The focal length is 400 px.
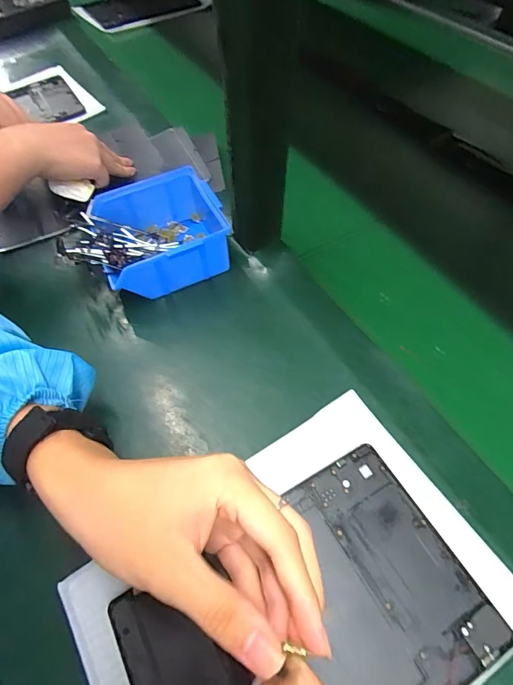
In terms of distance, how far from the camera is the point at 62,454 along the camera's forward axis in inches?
9.11

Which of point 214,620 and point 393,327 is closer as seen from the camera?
point 214,620

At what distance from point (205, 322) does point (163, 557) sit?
27.3 centimetres

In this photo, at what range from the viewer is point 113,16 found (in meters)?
0.85

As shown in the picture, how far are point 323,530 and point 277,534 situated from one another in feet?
0.45

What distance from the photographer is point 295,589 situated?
189mm

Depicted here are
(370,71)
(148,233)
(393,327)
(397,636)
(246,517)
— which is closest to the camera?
(246,517)

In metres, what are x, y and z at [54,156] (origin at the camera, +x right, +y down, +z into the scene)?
(-0.229, -0.212, 0.439)

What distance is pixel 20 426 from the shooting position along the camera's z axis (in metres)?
0.24

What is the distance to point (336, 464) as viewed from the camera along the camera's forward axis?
1.123 feet

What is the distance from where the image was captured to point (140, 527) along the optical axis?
0.20 m

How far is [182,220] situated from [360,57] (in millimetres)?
589

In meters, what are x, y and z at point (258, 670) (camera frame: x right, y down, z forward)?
(0.000, 0.139, 0.175)

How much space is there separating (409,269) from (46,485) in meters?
0.41

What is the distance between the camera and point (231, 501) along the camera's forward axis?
0.666 feet

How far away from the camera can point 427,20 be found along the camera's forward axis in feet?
2.42

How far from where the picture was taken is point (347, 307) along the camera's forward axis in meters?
0.43

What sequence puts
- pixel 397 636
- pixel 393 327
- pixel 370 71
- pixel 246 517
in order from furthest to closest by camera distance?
pixel 370 71 → pixel 393 327 → pixel 397 636 → pixel 246 517

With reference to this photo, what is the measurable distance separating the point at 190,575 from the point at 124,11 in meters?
1.09

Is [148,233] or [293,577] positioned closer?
[293,577]

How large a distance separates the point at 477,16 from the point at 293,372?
2.436ft

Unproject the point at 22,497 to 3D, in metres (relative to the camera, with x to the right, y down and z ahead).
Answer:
(-0.204, 0.135, 0.343)

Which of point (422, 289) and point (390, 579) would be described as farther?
point (422, 289)
